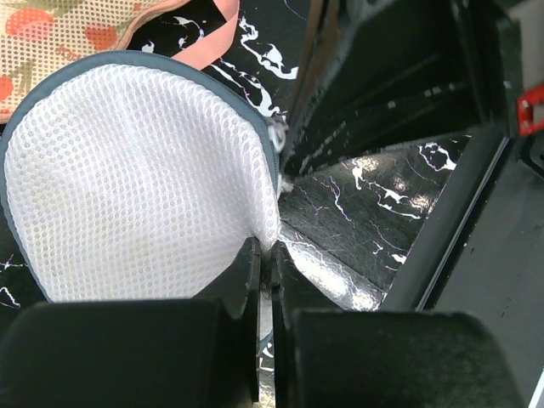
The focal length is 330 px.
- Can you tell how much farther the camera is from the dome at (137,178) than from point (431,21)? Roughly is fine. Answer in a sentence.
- Behind point (431,21), at a greater camera distance, sits the dome at (137,178), by 7 cm.
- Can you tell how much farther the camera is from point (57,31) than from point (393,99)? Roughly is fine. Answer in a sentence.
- Behind point (393,99), at a greater camera distance, sits point (57,31), by 12 cm.
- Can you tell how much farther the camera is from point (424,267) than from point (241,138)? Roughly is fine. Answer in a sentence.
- Behind point (241,138), at a greater camera distance, sits point (424,267), by 17 cm.
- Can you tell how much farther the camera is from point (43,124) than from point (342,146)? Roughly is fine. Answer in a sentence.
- Behind point (342,146), at a greater camera distance, sits point (43,124), by 2 cm.
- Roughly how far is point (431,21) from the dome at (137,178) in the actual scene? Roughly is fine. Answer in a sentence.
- Measured point to point, point (431,21) and the dome at (137,178) are 14 cm apart.
